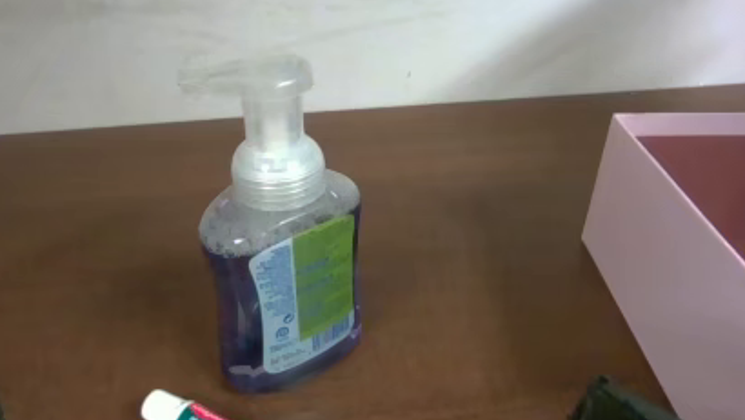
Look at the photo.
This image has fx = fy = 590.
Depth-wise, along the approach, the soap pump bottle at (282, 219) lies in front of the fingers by 16 cm.
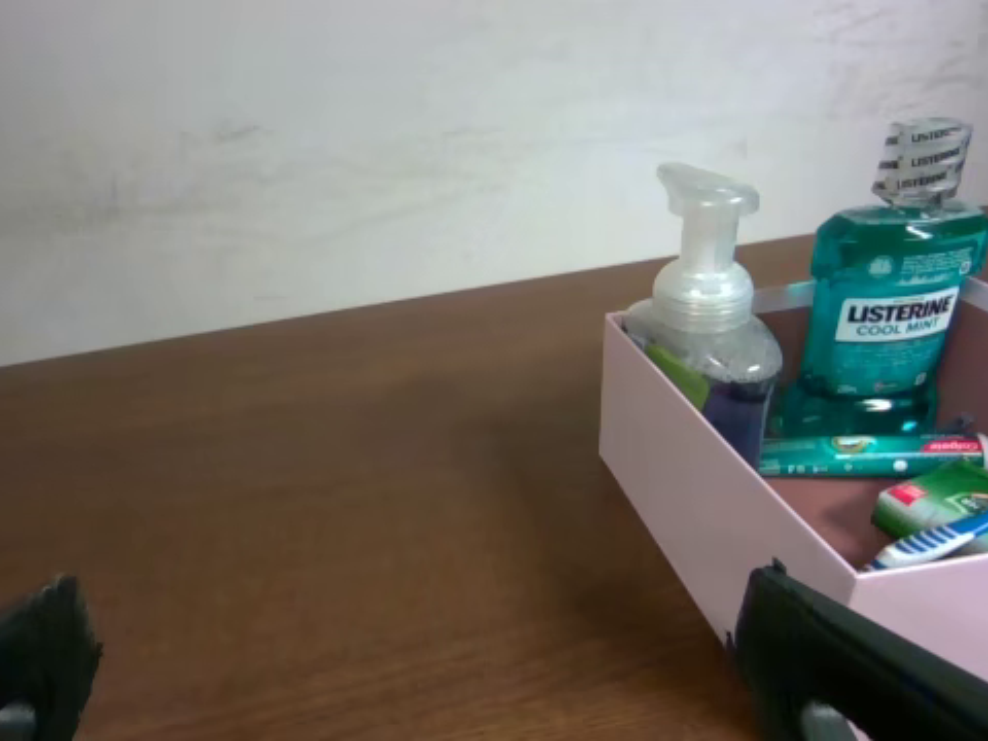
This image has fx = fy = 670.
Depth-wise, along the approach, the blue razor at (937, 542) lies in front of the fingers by 14 cm.
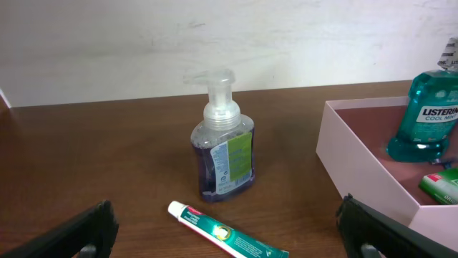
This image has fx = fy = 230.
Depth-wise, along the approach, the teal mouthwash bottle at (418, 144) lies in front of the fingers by 22 cm.
